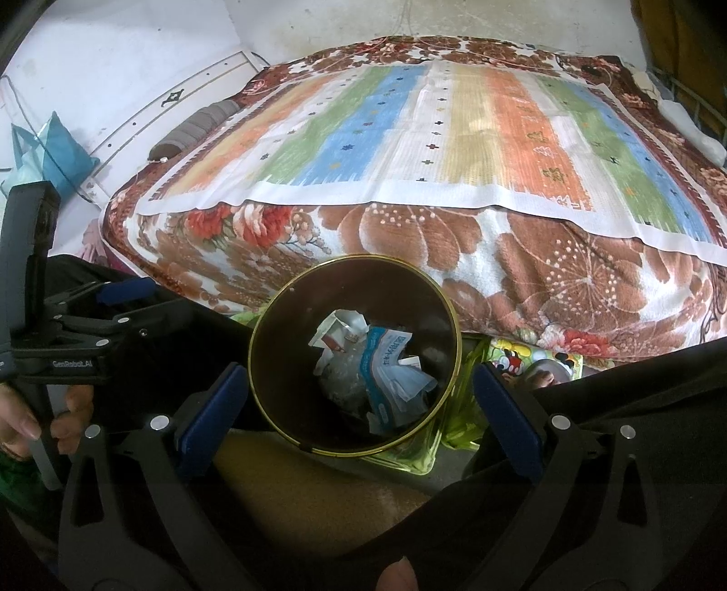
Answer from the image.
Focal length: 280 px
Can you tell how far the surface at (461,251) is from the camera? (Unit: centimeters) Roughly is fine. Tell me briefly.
The surface at (461,251) sits 30cm from the camera.
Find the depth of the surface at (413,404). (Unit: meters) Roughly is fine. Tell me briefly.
In camera coordinates, the surface at (413,404) has a depth of 0.38m.
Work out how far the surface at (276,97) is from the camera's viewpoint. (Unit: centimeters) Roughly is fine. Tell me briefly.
Looking through the camera, the surface at (276,97) is about 85cm away.
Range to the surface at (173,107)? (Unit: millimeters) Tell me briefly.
From where the picture was taken, the surface at (173,107) is about 863mm away.
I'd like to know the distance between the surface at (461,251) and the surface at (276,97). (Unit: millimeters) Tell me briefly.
The vector from the surface at (461,251) to the surface at (276,97) has a length of 984mm.
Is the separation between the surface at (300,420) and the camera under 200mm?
No
